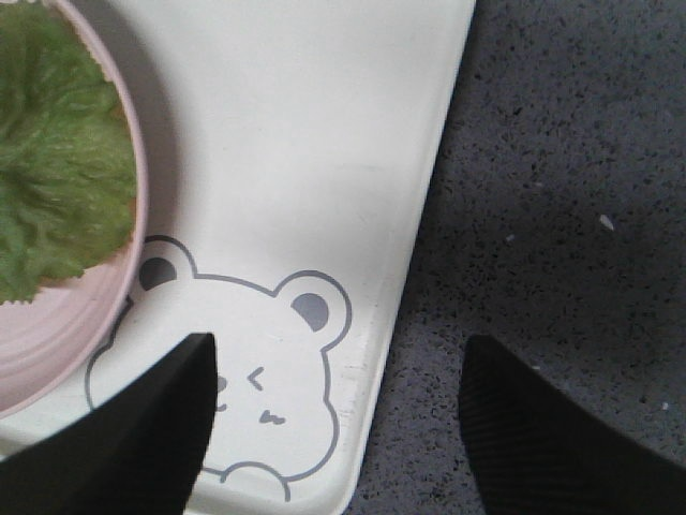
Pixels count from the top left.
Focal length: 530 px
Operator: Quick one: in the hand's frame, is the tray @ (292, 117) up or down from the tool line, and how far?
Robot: 1.6 inches up
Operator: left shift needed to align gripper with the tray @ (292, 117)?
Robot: yes
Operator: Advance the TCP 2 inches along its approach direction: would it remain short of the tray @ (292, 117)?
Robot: yes
